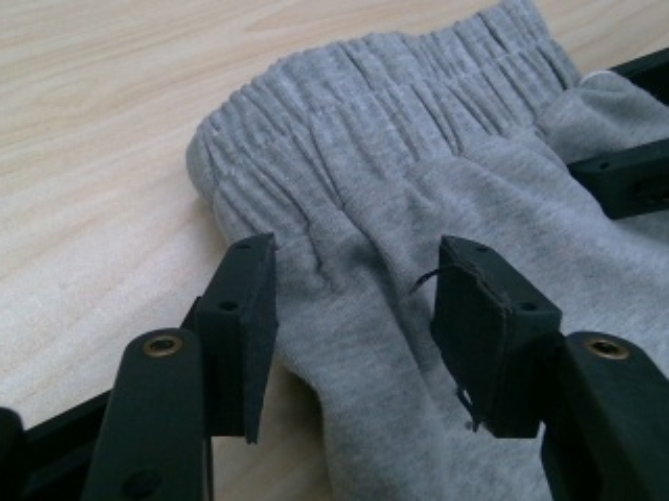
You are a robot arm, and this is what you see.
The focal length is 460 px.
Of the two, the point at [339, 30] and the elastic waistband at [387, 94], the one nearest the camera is the elastic waistband at [387, 94].
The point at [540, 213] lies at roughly 5.3 inches from the camera.
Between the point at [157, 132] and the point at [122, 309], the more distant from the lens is the point at [157, 132].
